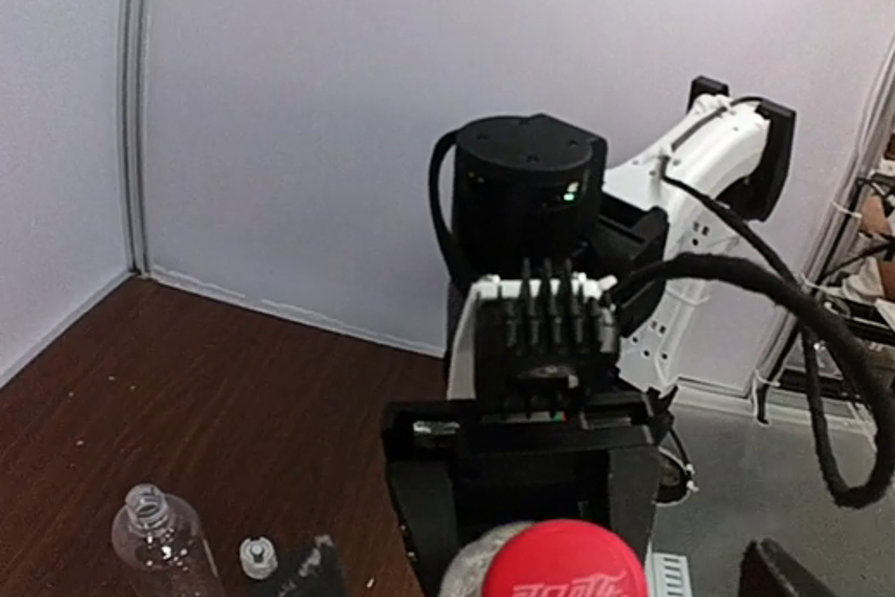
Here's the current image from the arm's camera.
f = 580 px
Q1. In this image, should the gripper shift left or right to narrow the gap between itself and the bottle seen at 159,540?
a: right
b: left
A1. b: left

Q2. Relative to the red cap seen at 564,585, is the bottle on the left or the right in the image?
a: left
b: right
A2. a: left

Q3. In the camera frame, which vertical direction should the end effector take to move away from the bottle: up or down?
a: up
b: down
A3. a: up

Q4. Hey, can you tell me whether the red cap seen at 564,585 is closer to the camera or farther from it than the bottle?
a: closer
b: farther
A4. a: closer

